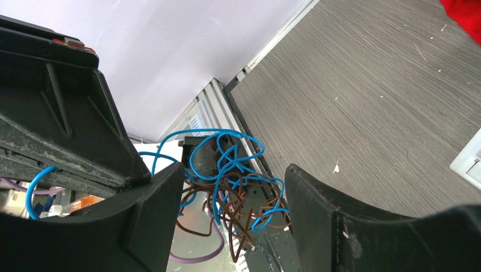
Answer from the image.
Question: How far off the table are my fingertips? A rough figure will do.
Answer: The drop is 26 centimetres.

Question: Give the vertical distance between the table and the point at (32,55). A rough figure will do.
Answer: Its height is 37 centimetres.

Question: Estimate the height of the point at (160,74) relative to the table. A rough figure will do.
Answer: It's 13 centimetres up.

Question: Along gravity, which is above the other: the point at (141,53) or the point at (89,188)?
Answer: It's the point at (89,188).

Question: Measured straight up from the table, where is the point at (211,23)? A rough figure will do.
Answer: Its height is 11 centimetres.

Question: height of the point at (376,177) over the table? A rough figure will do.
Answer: It's 0 centimetres up.

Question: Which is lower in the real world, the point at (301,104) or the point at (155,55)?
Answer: It's the point at (301,104).

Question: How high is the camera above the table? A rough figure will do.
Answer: The camera is at 37 centimetres.

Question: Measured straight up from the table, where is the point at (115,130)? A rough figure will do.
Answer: It's 33 centimetres up.

